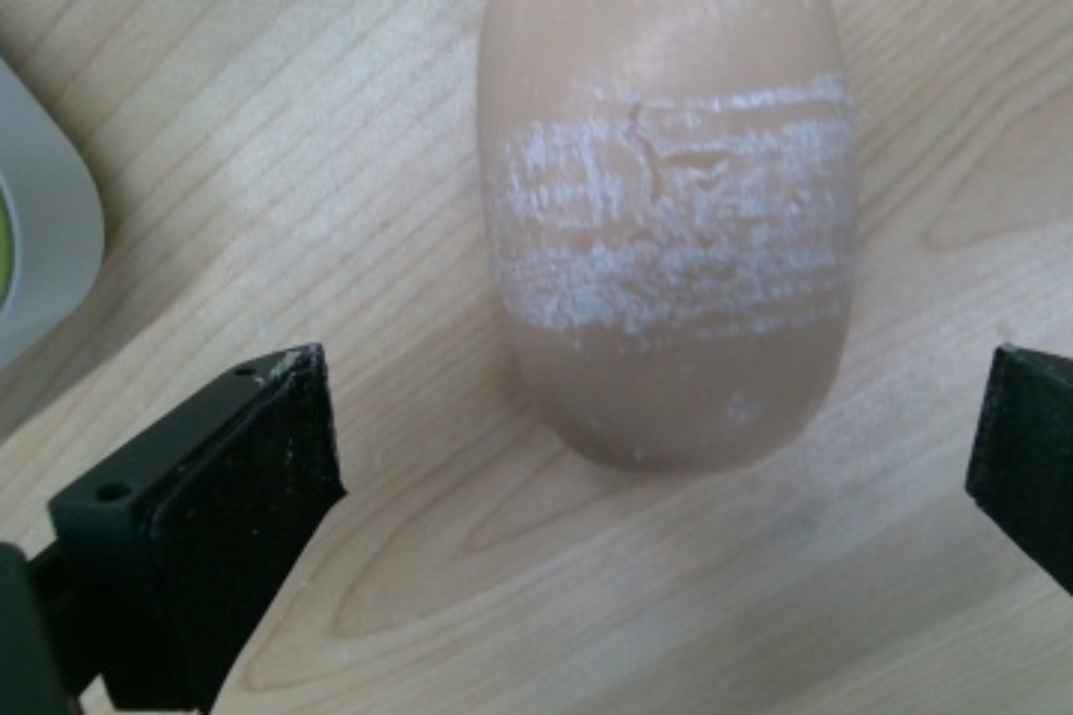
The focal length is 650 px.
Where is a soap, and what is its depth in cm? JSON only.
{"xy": [669, 126], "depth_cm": 8.7}
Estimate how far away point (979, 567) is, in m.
0.133
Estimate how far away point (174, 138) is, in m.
0.118
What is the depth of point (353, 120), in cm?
11.5
